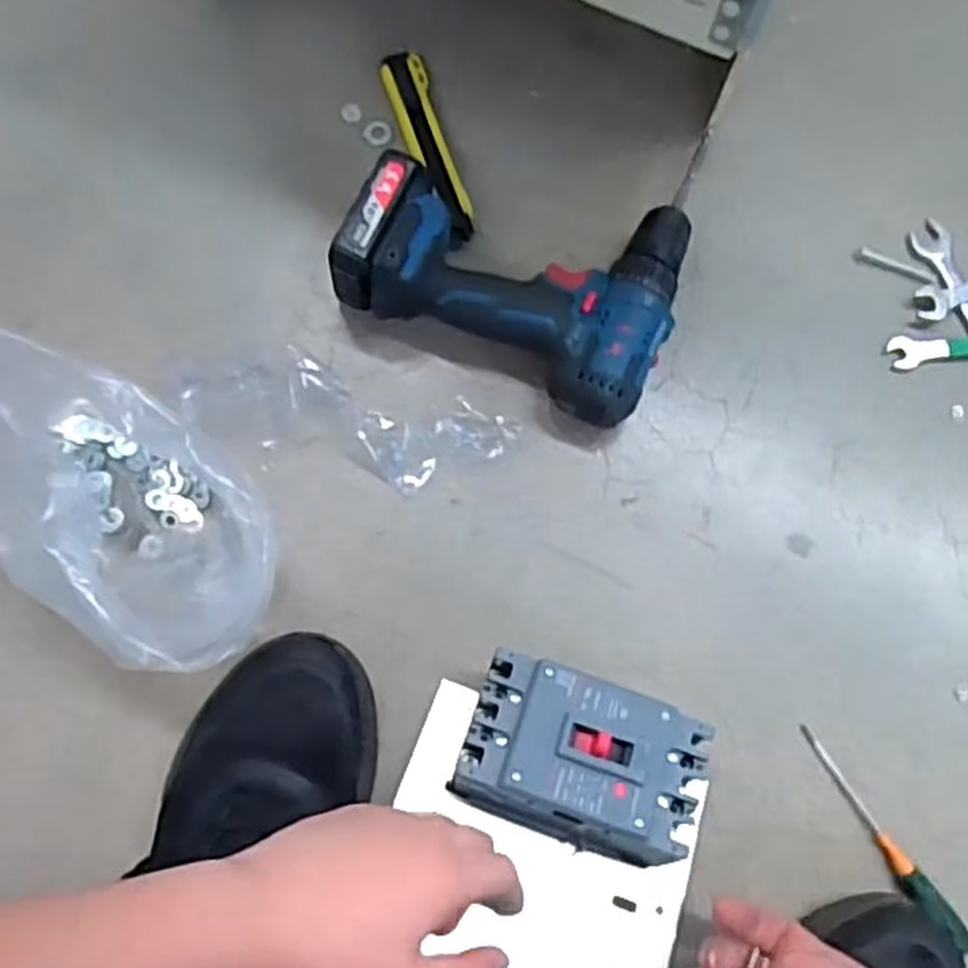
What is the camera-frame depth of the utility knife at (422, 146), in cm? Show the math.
Opposite edges: (398, 52), (463, 243)
Physical size across the line of sight ≈ 14.6 cm
Apparent size = √((463 - 398)² + (243 - 52)²) = 202 px
Focal length ≈ 870 px
Depth = focal length × physical size / apparent size = 870 × 14.6 / 202 = 62.9 cm
